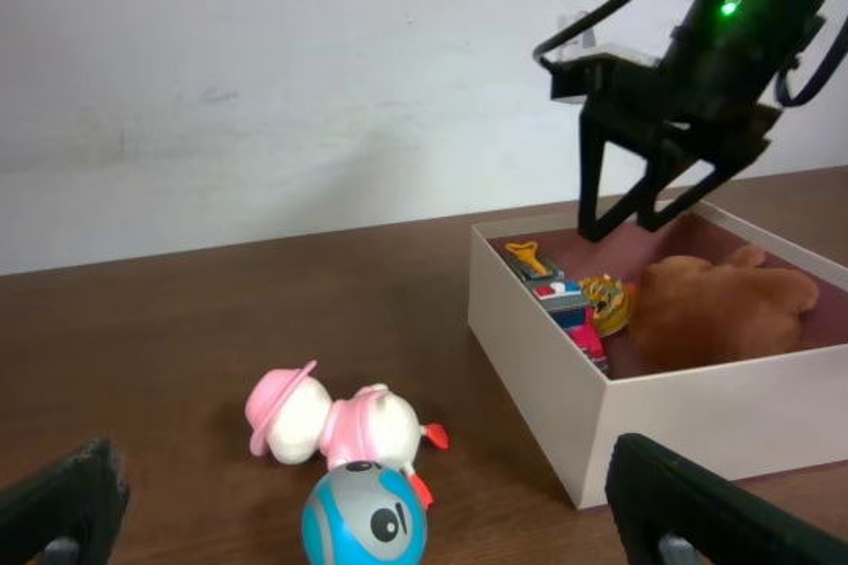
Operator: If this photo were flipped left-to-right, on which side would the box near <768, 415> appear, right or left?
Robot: Left
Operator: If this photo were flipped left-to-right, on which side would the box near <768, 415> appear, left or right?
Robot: Left
